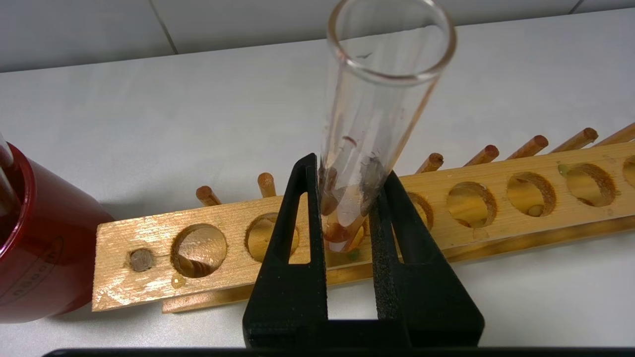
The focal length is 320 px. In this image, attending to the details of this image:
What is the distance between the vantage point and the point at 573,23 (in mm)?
310

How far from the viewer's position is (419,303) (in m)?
0.071

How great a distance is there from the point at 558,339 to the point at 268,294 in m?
0.215

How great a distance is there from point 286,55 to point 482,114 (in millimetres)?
176

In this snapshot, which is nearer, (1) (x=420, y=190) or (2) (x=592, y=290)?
(1) (x=420, y=190)

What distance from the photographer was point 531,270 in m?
0.213

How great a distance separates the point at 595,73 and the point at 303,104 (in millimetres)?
264

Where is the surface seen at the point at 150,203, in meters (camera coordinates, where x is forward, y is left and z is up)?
(0.229, 0.118, -0.020)

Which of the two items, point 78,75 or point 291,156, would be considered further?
point 78,75

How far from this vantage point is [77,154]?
0.245m

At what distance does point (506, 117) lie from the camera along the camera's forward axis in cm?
26.3

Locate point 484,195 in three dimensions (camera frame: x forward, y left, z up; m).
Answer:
(0.145, -0.077, -0.009)

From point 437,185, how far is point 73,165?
10.15 inches

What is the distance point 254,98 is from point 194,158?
2.77 inches

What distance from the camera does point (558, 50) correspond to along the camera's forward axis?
29.5 cm

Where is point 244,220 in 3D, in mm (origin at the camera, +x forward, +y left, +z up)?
(134, 29, -19)

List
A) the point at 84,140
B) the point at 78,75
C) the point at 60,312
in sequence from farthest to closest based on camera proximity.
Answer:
the point at 78,75, the point at 84,140, the point at 60,312

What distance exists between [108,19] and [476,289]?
0.340 metres

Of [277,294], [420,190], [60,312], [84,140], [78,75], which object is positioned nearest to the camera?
[277,294]

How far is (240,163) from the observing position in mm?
243

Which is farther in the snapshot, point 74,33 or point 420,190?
point 74,33

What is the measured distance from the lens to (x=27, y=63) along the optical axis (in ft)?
0.914

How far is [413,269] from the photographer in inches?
3.10
